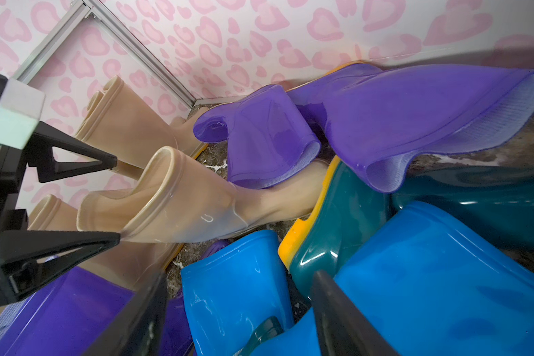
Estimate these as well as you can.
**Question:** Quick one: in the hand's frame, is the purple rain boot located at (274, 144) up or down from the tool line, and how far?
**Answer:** The TCP, moving up or down in the end effector's frame to center on the purple rain boot located at (274, 144), needs to go 7.4 centimeters down.

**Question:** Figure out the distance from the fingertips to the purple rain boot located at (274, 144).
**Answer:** Around 30.3 centimeters to the purple rain boot located at (274, 144).

